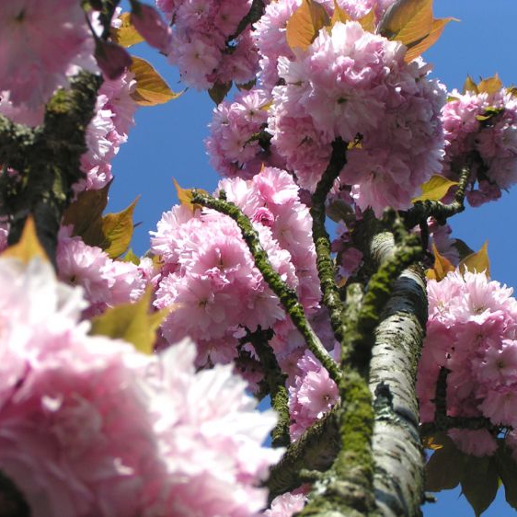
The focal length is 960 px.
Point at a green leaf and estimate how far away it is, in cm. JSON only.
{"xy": [132, 323], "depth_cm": 54.4}
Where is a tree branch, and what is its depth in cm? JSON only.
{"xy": [326, 238], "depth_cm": 101.2}
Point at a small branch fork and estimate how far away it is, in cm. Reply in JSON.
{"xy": [30, 153], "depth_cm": 63.7}
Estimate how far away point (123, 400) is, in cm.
50.0
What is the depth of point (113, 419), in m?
0.50
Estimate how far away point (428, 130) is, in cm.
105.3
